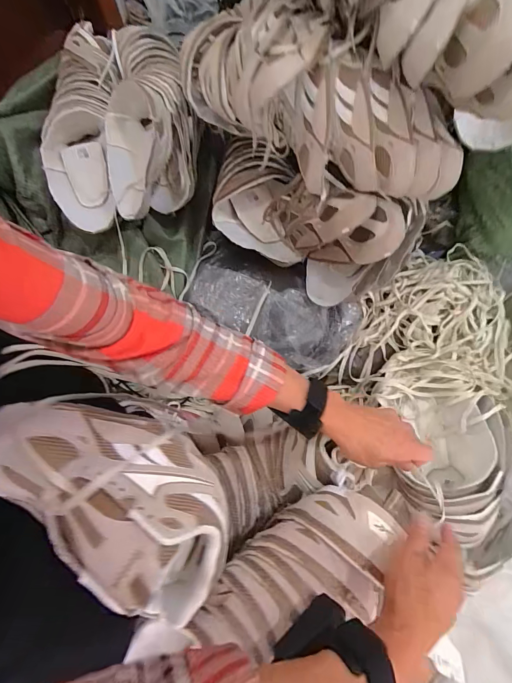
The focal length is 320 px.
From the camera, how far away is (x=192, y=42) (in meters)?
0.591

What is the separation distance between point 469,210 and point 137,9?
4.157 ft

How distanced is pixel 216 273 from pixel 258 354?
38.4cm

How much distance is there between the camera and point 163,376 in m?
0.298

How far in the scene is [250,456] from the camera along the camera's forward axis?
1.600ft

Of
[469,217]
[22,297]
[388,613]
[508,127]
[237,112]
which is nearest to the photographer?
[22,297]

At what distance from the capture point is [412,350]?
0.653 meters

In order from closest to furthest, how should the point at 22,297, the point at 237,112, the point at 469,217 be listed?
the point at 22,297 → the point at 237,112 → the point at 469,217

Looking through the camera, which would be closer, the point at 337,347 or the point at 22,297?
the point at 22,297

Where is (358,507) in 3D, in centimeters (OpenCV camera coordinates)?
(11.7, 18.9, 36.6)

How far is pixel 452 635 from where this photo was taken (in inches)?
23.52

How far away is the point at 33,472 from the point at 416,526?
37.2 cm

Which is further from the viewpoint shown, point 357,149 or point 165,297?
point 357,149

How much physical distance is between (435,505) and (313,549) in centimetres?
29.0

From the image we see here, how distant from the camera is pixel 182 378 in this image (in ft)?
1.010

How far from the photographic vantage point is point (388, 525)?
1.176 feet

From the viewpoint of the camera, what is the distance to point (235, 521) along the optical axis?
1.428ft

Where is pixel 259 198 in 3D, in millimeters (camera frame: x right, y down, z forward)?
(8, -294, 661)

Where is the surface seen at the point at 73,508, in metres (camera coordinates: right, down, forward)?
(-0.155, 0.143, 0.275)

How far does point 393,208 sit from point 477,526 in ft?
1.683

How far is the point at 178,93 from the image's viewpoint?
597mm

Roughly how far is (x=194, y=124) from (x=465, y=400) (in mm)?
747

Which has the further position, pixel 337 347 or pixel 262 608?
pixel 337 347
